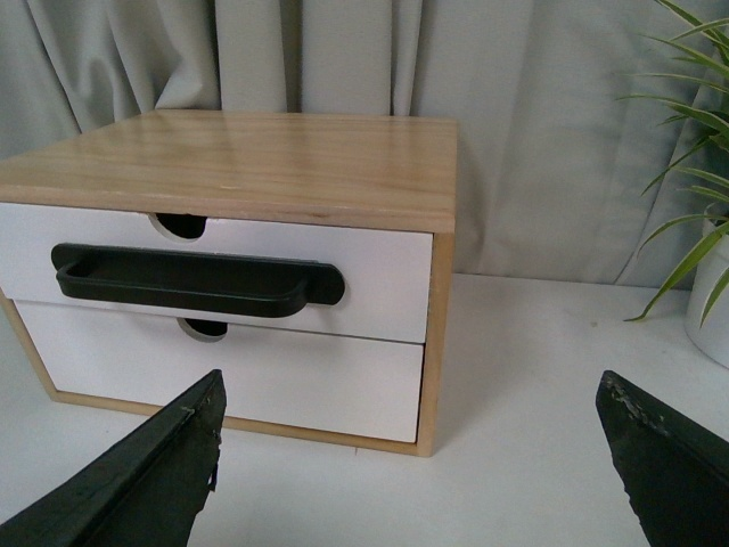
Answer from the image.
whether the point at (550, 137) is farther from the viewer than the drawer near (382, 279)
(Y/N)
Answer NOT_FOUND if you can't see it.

Y

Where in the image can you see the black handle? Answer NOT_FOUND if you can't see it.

(195, 279)

